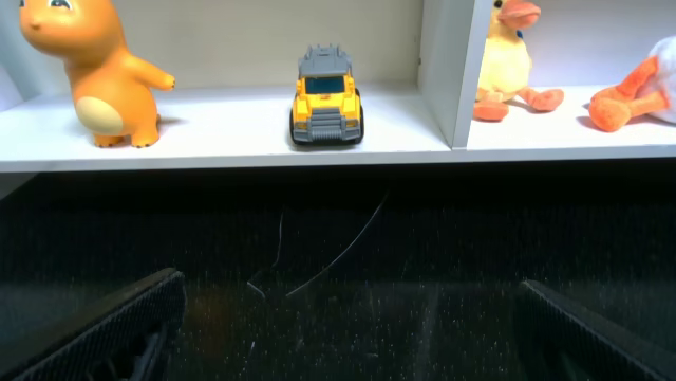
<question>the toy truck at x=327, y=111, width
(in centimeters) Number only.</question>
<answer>5.3</answer>
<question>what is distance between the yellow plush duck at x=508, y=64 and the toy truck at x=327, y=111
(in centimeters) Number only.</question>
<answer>19.1</answer>
